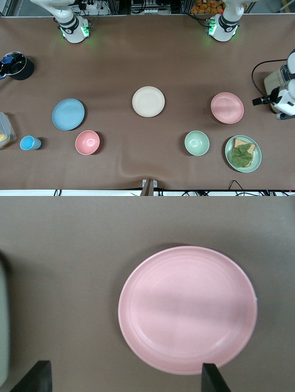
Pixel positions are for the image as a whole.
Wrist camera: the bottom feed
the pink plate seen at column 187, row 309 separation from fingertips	24.4 cm
